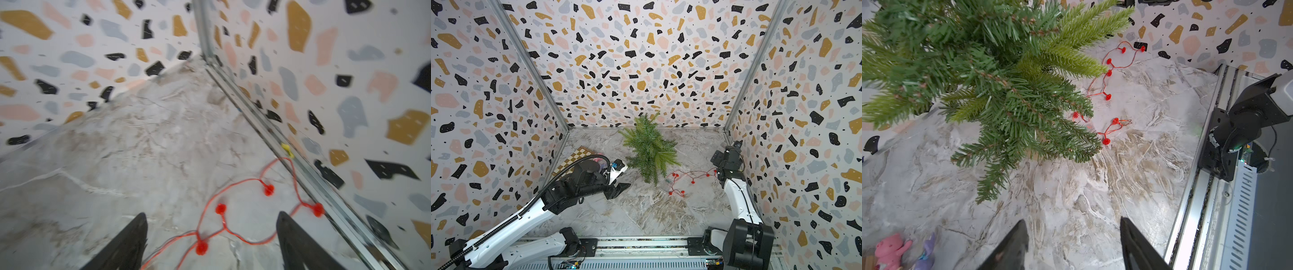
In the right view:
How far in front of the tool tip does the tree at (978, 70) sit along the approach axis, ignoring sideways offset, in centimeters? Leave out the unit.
8.5
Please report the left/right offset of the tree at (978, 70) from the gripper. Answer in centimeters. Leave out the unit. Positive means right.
-8.6
